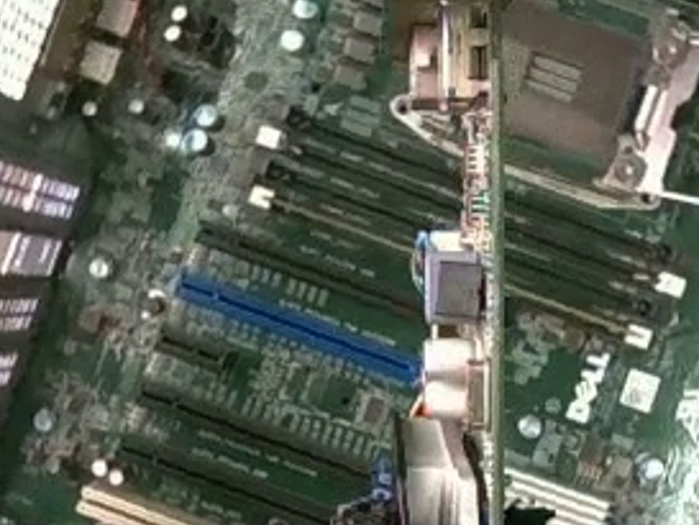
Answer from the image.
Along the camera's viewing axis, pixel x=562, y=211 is 36 cm out.
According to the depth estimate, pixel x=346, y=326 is 36 cm from the camera.
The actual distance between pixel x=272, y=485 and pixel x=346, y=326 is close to 6 cm.
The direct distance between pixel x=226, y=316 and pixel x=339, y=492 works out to 8 cm.
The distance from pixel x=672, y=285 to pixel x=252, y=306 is 15 cm.
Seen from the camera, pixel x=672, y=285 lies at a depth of 34 cm.
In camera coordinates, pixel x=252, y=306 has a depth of 36 cm.
